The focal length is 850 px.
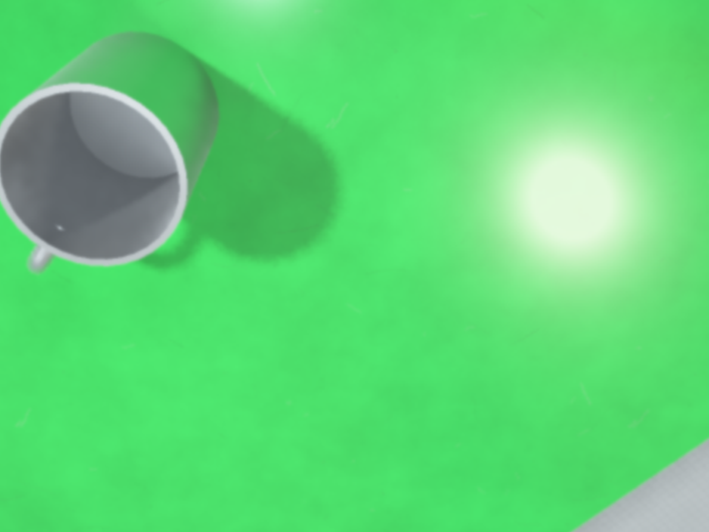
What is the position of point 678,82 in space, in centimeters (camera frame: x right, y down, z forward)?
(17.8, -10.1, 47.0)

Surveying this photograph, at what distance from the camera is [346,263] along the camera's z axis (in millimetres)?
515

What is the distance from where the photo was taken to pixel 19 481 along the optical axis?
1.908 ft

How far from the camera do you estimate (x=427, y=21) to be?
454 mm

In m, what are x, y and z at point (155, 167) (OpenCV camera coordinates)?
(-0.111, -0.055, 0.483)

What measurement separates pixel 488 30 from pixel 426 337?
0.624 ft

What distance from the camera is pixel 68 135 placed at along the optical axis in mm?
460

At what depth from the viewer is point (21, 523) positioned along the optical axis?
598 mm

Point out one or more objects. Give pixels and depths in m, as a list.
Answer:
- mug [107,152]: 0.478 m

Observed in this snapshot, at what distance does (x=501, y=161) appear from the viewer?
0.49 meters

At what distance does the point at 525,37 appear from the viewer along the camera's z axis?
0.46 metres

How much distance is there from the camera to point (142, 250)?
1.266 feet
